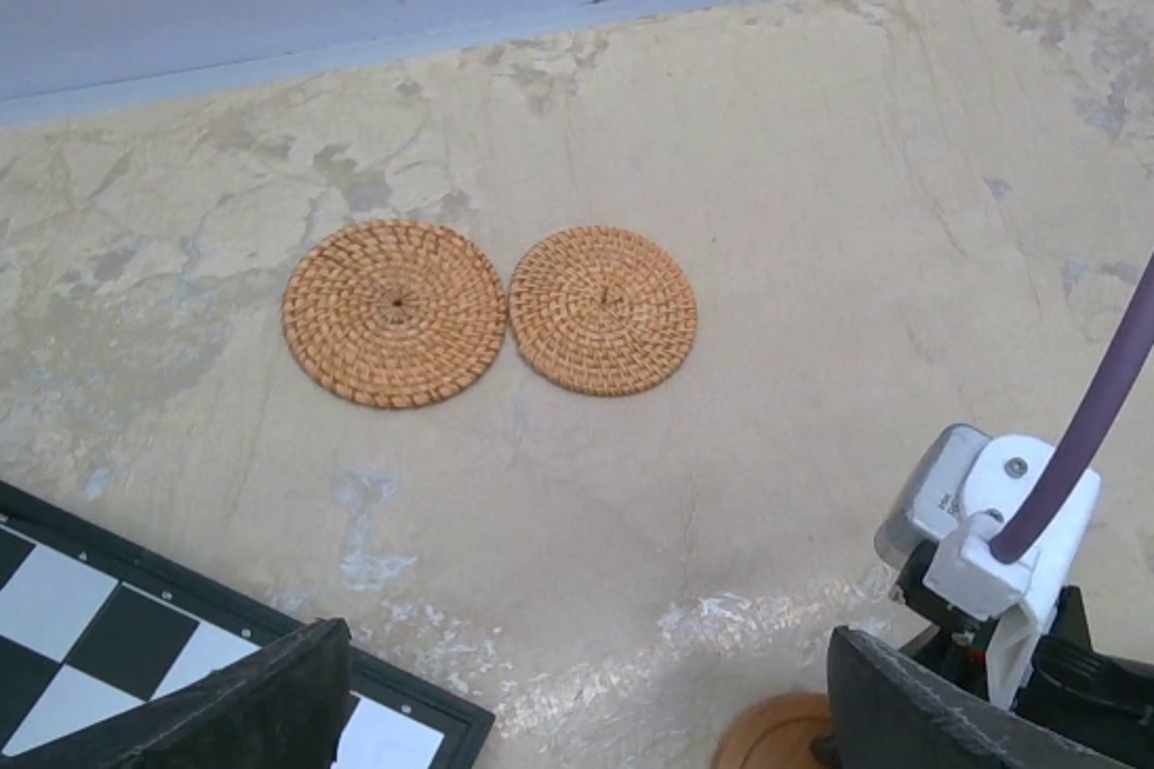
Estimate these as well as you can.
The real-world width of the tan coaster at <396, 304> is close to 10 centimetres.
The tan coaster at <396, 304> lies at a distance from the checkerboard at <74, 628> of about 20 centimetres.
